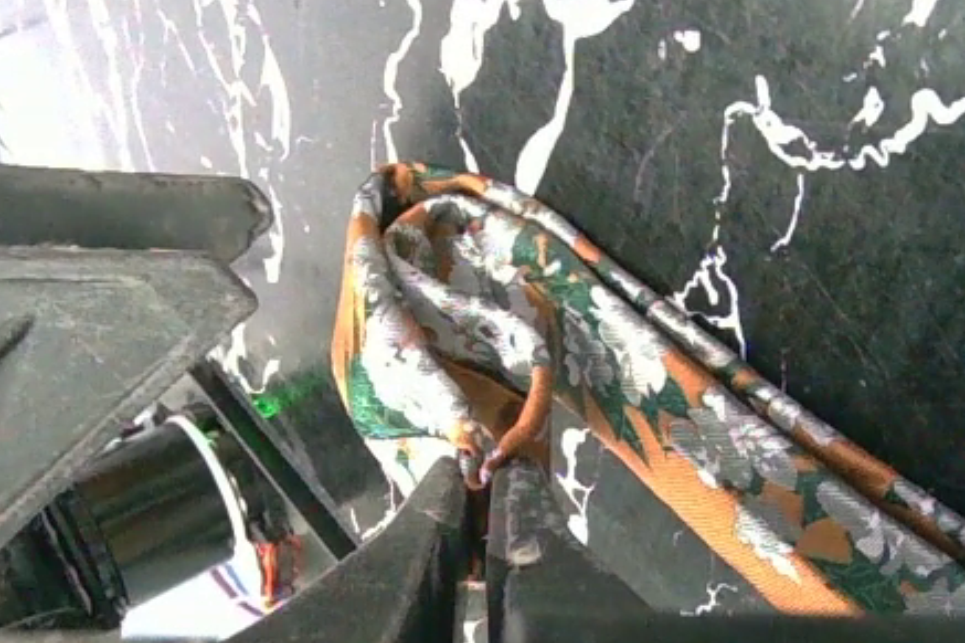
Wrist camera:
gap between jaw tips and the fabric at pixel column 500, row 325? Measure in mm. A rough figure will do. 29
